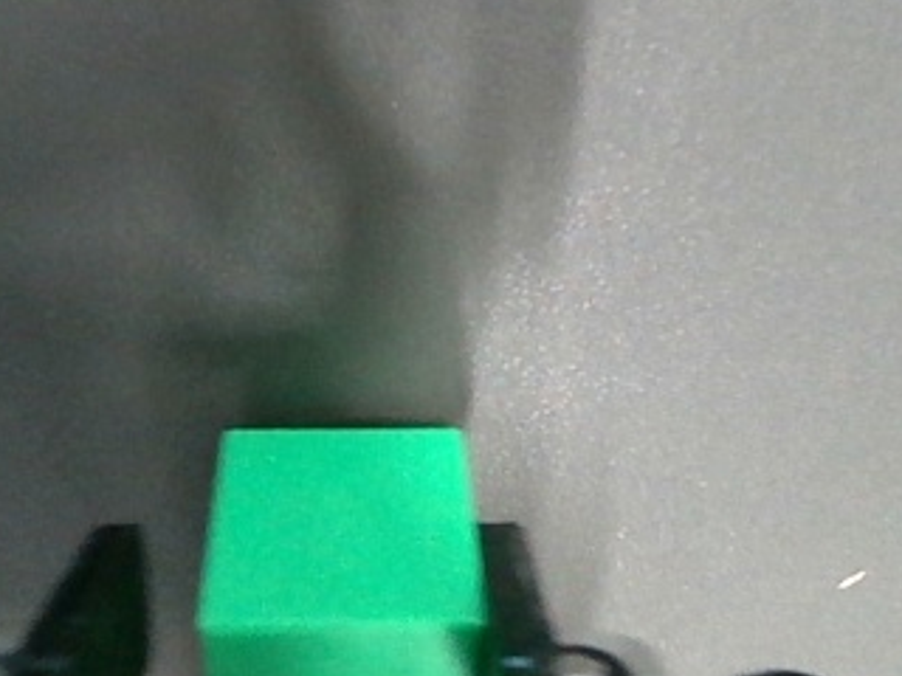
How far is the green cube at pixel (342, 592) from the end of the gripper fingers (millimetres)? 37 mm
